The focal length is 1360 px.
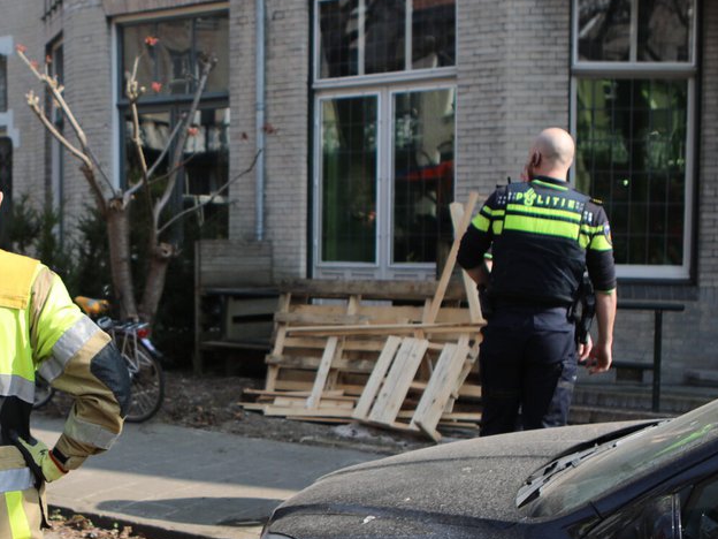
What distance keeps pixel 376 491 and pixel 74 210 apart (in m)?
12.2

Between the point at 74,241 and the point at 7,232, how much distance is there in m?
1.07

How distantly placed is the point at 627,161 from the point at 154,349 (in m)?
4.60

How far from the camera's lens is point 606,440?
4.69 m

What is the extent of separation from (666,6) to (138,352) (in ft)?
18.2

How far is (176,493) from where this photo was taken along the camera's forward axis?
26.6 feet

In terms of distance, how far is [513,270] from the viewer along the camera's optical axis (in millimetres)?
6397

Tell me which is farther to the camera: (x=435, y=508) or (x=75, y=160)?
(x=75, y=160)

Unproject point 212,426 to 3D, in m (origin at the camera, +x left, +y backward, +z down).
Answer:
(1.14, -10.56, 1.23)

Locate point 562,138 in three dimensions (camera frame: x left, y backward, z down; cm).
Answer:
(-90, -641, -59)

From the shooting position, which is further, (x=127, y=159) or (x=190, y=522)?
(x=127, y=159)

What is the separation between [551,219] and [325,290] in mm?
6008

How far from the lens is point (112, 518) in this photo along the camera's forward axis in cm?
748

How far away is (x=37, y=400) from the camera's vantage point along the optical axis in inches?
138

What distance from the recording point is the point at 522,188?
21.2 ft

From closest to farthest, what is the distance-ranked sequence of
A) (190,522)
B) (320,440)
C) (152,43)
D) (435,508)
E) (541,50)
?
(435,508)
(190,522)
(320,440)
(541,50)
(152,43)

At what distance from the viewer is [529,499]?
3.91 m

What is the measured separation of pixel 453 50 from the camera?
12.8 meters

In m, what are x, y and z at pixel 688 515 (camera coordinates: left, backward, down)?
(-0.80, -3.48, 0.61)

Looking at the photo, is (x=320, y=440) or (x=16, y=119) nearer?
(x=320, y=440)

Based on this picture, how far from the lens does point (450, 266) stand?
1085 centimetres

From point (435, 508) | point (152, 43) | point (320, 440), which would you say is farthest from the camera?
point (152, 43)

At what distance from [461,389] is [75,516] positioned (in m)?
3.79
